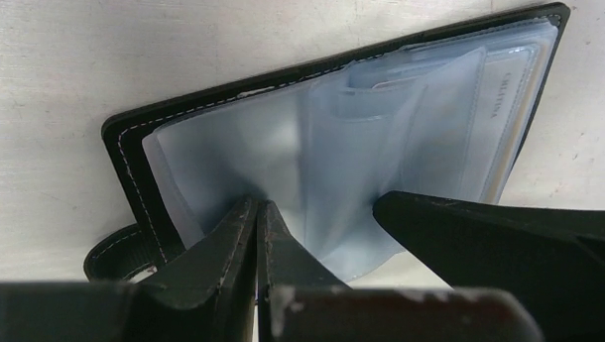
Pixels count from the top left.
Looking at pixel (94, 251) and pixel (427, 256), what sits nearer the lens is pixel (94, 251).
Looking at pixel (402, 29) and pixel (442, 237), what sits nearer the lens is pixel (402, 29).
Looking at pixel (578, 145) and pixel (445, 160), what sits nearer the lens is pixel (445, 160).
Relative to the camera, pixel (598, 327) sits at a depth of 5.6 in.
